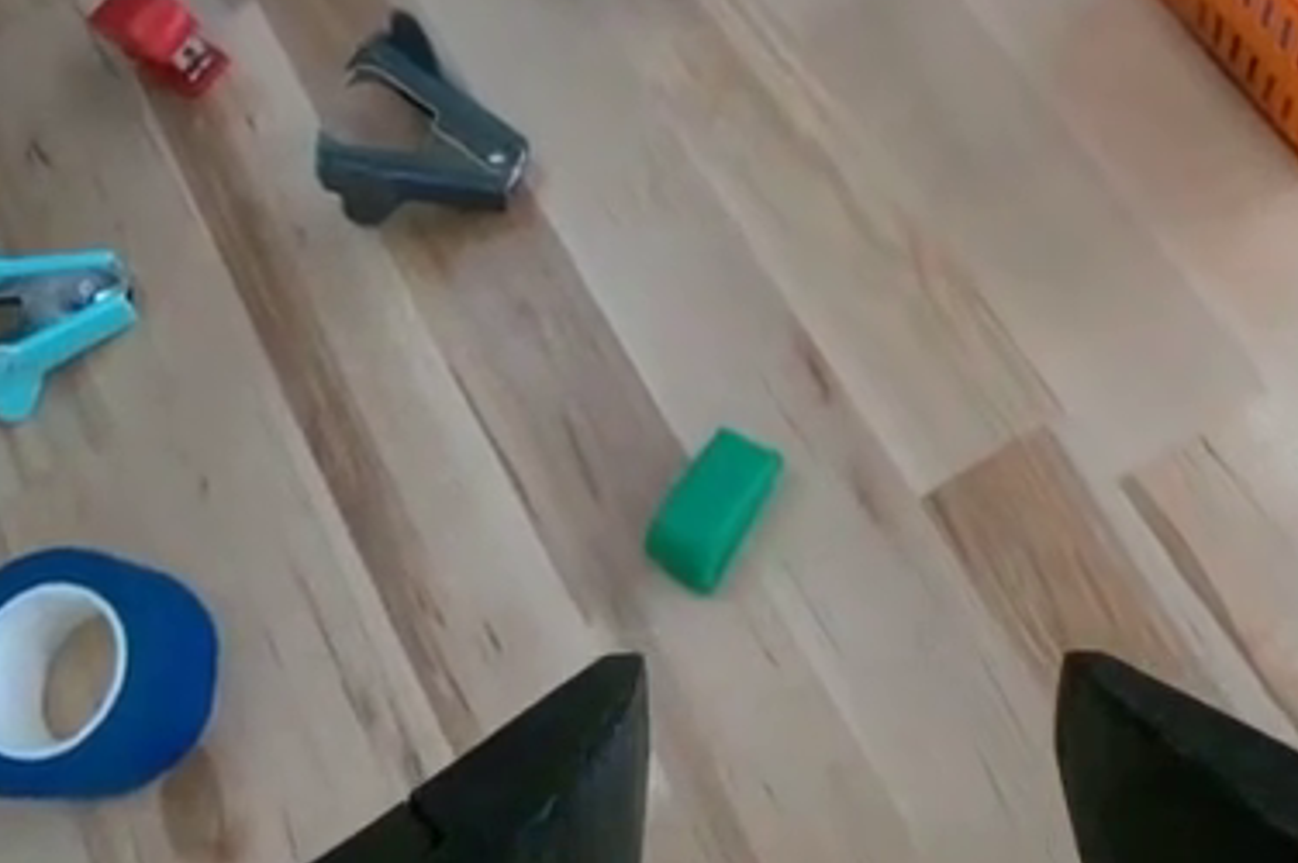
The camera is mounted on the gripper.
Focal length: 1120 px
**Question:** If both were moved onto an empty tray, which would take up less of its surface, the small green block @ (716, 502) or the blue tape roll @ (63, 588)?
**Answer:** The small green block.

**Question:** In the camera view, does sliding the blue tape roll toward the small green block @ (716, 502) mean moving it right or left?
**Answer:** Right.

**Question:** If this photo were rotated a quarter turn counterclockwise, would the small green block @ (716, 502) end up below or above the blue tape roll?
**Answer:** Above.

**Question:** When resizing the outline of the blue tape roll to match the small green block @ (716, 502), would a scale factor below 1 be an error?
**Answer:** No.

